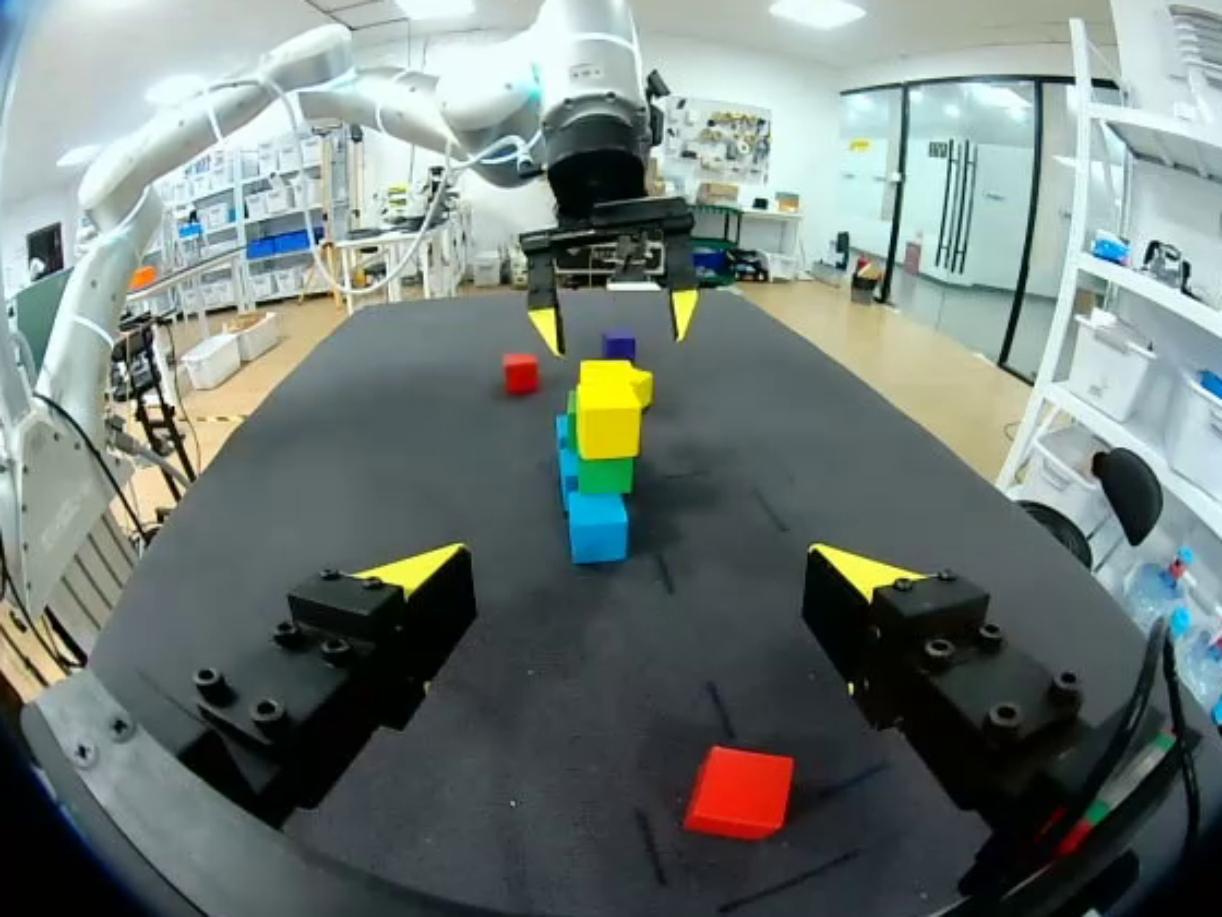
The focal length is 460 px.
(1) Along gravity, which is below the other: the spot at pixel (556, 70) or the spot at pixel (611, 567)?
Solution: spot at pixel (611, 567)
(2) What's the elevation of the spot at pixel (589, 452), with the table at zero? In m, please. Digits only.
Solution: 0.062
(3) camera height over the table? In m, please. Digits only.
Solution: 0.194
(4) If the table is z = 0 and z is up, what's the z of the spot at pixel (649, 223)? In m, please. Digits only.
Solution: 0.163
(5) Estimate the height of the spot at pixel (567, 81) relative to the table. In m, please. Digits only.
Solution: 0.284
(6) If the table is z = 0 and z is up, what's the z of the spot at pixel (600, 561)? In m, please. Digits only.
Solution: 0.000
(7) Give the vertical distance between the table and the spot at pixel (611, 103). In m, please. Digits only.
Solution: 0.263
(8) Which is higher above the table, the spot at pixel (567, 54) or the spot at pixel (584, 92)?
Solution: spot at pixel (567, 54)
